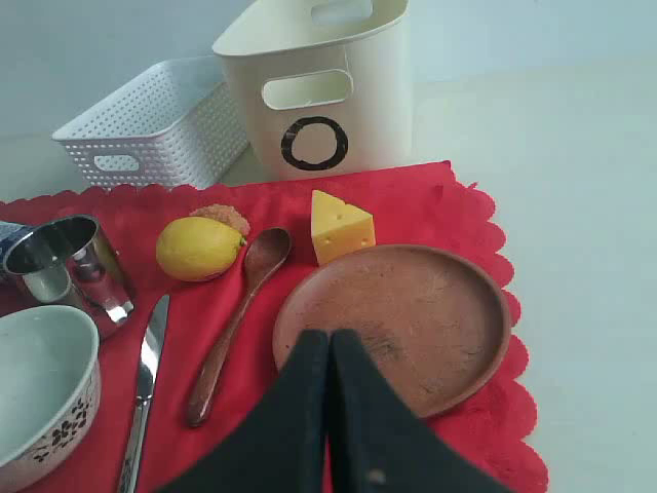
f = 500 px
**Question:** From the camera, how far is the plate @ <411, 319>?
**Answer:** 0.331 meters

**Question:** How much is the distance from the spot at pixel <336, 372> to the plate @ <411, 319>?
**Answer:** 0.244 meters

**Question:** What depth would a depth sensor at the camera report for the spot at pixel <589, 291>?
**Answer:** 0.338 meters

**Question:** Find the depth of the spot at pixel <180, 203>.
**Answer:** 0.507 meters

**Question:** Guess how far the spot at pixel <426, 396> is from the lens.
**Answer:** 0.283 meters

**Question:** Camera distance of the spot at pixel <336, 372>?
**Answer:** 0.096 meters

